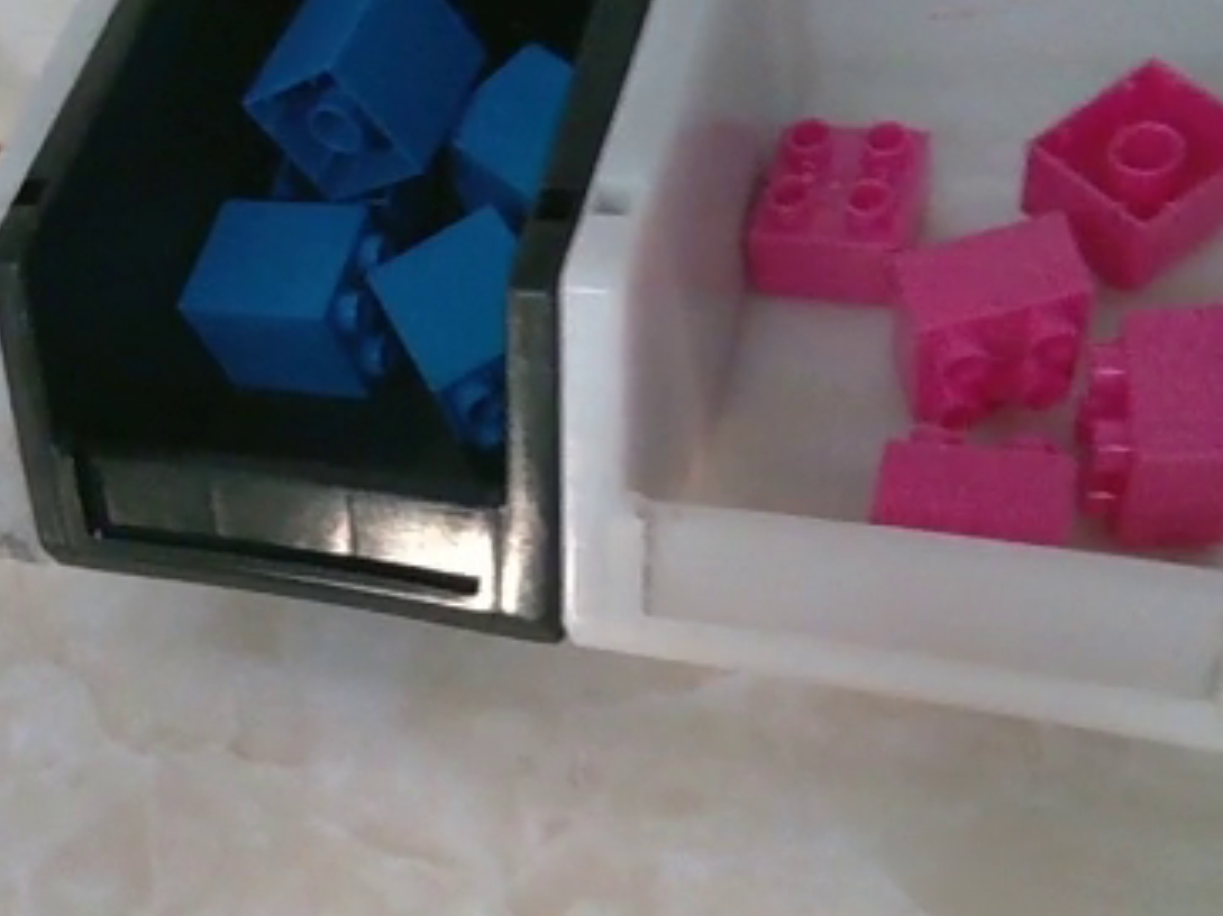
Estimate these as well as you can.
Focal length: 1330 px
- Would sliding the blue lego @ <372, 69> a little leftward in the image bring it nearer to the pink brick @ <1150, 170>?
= no
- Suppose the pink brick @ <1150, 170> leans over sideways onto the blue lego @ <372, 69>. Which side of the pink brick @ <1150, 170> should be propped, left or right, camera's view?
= left
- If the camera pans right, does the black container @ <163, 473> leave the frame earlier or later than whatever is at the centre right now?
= earlier
